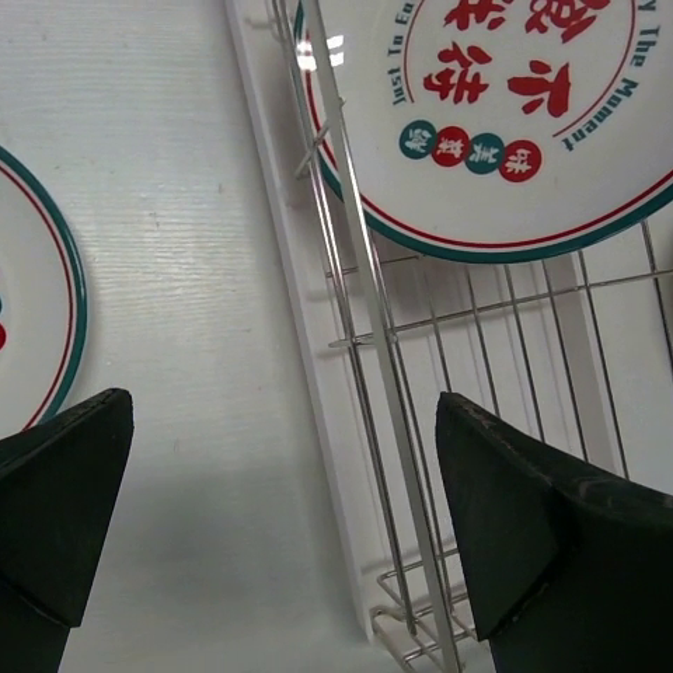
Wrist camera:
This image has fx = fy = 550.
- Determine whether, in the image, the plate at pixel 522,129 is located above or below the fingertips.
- In the image, the plate at pixel 522,129 is above the fingertips.
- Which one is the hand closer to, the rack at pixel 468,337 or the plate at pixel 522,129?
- Weighing the rack against the plate at pixel 522,129, the one closer to the hand is the plate.
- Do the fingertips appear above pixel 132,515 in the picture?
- Yes.
